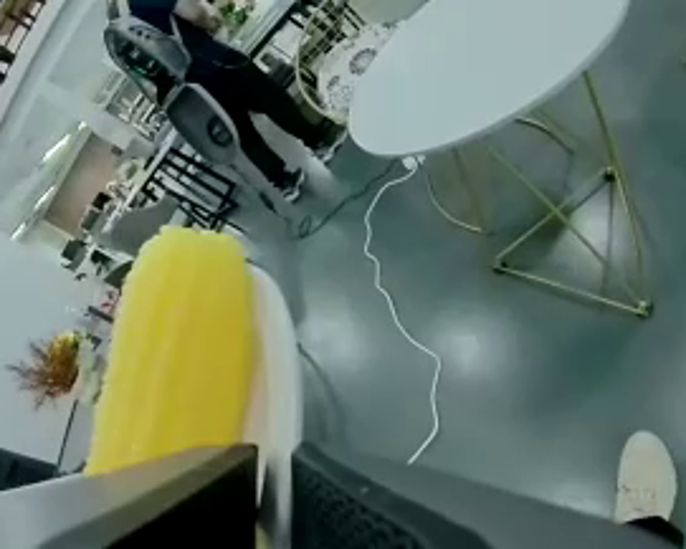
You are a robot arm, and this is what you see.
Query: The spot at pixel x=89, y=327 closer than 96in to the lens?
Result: Yes
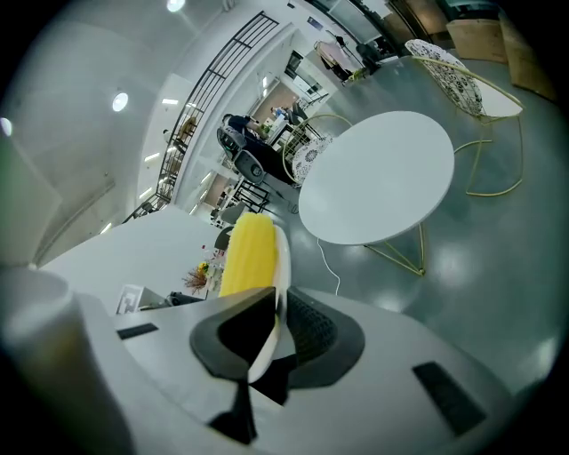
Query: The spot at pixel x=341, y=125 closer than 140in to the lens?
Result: Yes
